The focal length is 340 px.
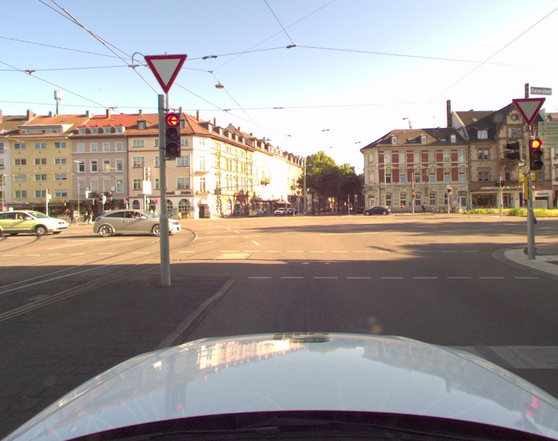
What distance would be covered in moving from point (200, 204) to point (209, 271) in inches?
2102

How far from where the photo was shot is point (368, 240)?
1381cm

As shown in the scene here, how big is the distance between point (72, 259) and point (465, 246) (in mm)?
12518

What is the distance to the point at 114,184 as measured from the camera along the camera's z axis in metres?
59.7

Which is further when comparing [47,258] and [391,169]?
[391,169]

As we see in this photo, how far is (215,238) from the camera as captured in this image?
15.6 m

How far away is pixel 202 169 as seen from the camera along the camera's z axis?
59.2 m

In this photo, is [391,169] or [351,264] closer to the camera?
[351,264]

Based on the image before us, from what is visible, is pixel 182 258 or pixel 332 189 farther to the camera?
pixel 332 189

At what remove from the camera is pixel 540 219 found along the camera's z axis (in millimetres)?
23435

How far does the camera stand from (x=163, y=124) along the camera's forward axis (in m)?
6.40

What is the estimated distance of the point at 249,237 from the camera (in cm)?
1571

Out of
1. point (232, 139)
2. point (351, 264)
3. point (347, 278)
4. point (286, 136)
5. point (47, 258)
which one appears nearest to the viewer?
point (347, 278)

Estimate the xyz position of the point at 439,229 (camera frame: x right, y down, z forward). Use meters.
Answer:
(8.76, 0.46, 18.07)

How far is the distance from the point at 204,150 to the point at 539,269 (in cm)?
5654

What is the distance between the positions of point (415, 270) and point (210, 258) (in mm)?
5384

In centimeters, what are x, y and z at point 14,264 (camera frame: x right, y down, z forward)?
(-704, 114, 955)

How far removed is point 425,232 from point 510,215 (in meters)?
19.0

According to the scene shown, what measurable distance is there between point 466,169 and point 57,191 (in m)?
69.9

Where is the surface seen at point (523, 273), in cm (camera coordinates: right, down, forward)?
(532, 112, 716)

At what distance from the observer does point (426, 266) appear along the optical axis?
805cm

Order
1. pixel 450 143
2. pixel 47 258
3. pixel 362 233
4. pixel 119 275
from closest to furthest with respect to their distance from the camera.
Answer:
pixel 119 275 → pixel 47 258 → pixel 362 233 → pixel 450 143

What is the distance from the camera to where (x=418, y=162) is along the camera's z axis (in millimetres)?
55927
